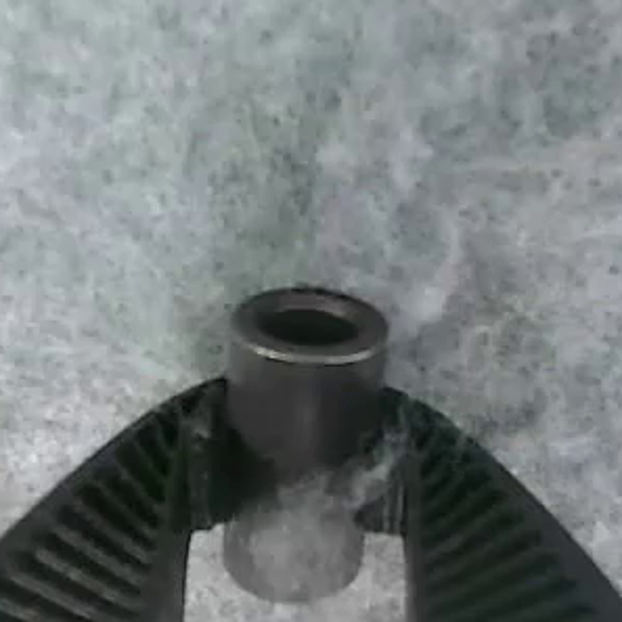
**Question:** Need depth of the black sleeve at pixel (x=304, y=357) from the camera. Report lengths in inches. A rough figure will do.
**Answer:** 4 in

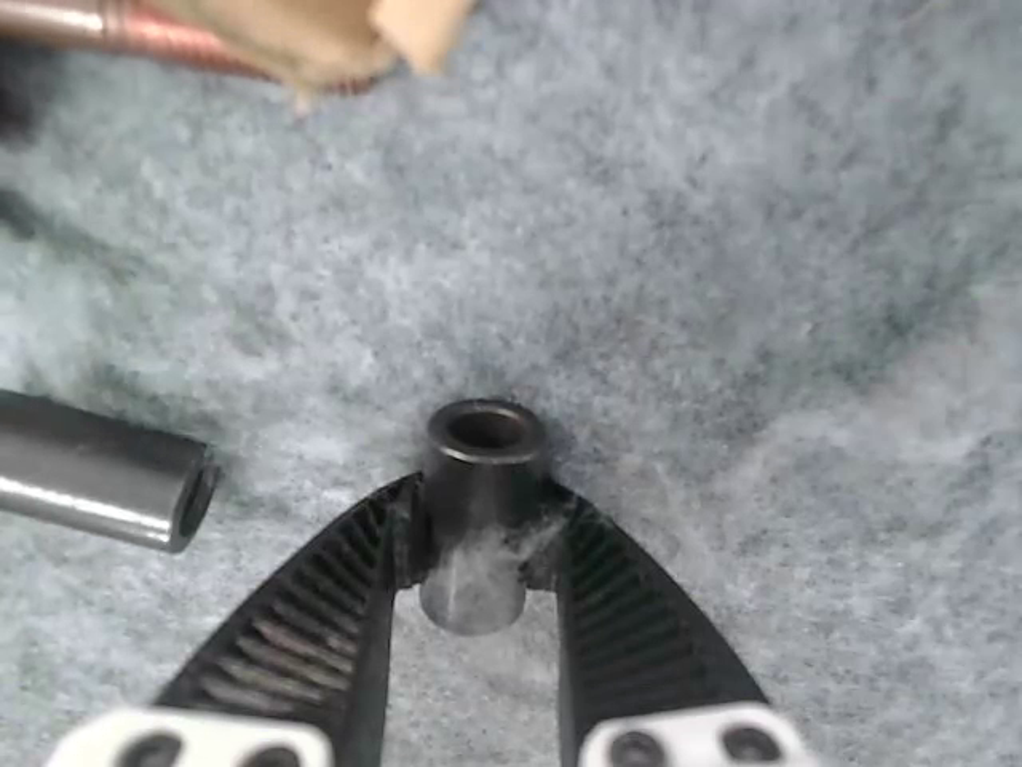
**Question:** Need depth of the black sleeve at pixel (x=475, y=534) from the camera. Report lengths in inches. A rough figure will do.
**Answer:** 4 in

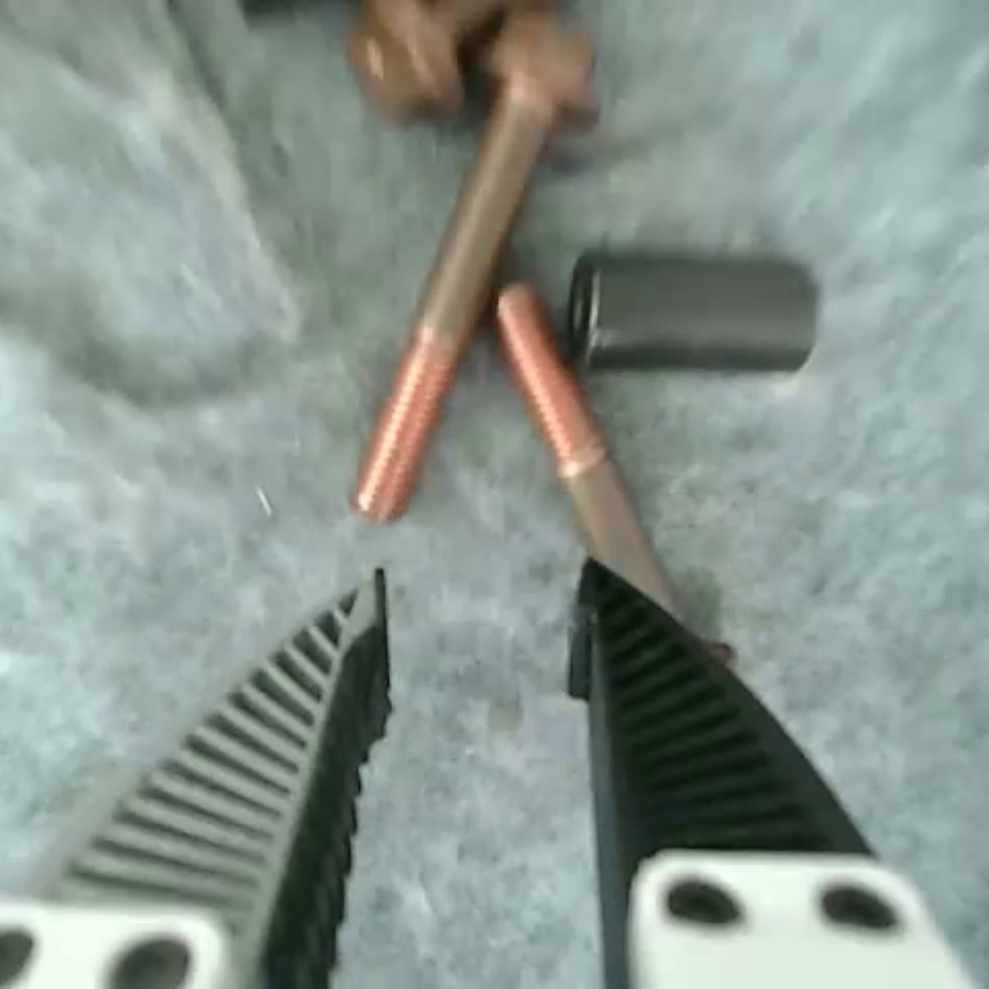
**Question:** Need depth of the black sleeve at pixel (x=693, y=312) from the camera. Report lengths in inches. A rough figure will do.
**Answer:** 5 in

